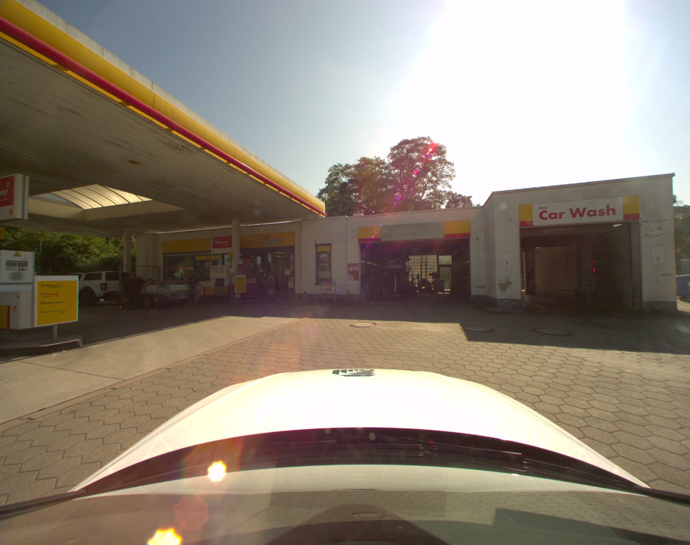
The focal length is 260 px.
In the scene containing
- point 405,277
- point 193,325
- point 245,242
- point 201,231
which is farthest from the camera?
point 405,277

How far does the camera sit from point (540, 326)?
676 cm

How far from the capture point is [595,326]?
6525mm

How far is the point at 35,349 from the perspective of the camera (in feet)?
16.3

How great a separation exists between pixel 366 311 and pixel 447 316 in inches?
120

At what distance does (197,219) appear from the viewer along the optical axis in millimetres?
14633

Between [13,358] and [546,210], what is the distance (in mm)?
14753

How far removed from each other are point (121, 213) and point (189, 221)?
3.21 metres

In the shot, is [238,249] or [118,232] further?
[118,232]

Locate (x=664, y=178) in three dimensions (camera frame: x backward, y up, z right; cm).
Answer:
(-854, 303, 1042)

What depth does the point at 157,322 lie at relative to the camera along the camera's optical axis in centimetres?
837

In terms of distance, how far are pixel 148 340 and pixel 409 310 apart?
802cm

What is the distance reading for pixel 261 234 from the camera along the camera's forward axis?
15581mm

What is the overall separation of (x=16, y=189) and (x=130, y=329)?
3.99 metres

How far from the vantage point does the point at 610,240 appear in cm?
1086

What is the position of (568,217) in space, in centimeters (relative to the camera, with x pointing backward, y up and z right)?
(-928, 190, 785)

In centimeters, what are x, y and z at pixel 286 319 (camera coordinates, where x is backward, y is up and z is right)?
(-867, -161, -212)

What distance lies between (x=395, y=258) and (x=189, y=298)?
1145 cm

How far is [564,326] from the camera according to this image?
6618 mm

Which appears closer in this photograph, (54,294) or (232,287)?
(54,294)

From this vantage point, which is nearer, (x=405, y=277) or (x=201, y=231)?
(x=201, y=231)

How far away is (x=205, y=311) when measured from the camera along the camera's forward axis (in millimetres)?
10841

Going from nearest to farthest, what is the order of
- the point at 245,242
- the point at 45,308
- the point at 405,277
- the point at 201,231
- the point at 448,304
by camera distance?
the point at 45,308
the point at 448,304
the point at 245,242
the point at 201,231
the point at 405,277
